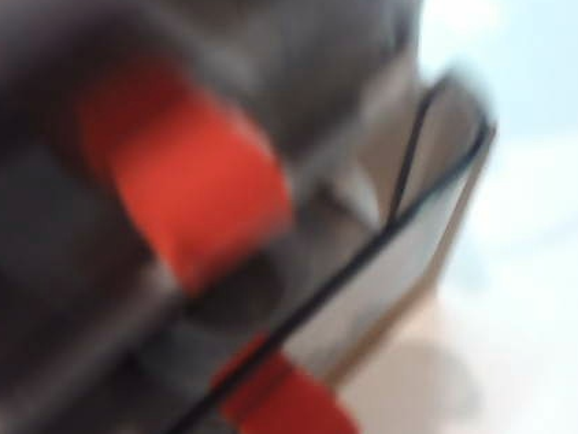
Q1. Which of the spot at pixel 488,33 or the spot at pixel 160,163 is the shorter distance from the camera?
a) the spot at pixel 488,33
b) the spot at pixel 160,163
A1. b

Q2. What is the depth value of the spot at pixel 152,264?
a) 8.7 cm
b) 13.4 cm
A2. a

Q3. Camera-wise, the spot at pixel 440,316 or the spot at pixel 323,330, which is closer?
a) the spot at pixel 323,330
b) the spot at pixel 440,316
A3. a

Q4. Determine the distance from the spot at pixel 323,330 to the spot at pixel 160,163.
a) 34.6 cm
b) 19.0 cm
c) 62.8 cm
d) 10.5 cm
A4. d

